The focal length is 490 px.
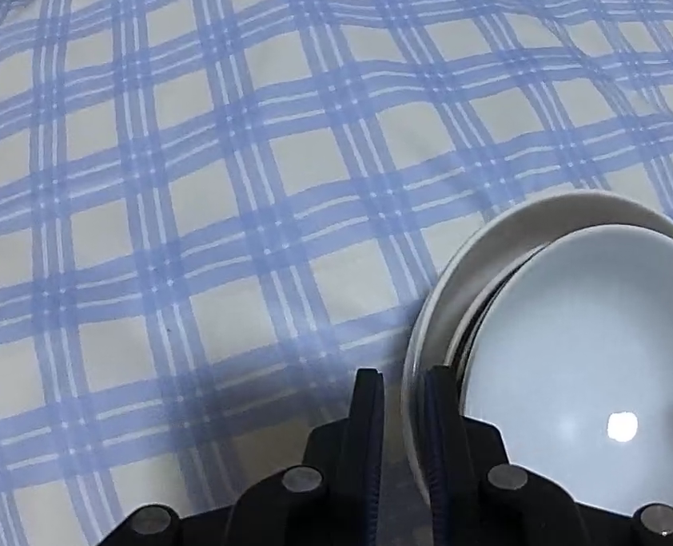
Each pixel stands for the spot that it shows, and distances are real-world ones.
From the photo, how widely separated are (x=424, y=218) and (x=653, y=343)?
10.4 centimetres

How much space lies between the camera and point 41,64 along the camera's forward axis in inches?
8.87

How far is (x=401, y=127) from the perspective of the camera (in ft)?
0.704

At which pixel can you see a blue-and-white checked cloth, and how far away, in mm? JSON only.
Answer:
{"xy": [176, 137], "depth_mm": 216}

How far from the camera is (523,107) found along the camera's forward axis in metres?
0.223

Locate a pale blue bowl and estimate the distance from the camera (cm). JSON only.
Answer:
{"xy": [607, 375], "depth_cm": 14.5}

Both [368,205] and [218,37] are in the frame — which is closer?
[368,205]

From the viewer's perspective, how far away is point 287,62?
224 millimetres

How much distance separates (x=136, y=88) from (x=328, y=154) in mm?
109

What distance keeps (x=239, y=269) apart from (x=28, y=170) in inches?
4.95

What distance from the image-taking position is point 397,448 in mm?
171

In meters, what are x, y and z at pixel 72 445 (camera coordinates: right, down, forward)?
(-0.104, 0.065, 0.162)

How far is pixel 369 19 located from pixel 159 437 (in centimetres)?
22.1

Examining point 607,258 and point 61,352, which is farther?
point 61,352

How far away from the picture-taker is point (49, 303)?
0.184 m

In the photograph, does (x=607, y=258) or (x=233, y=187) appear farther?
(x=233, y=187)

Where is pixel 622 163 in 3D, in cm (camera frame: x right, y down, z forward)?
(14.3, -5.6, 21.5)

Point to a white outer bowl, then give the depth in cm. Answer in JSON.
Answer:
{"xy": [541, 218], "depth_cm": 14.5}

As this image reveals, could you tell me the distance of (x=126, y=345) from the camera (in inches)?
7.12

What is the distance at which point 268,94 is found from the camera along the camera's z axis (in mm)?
218
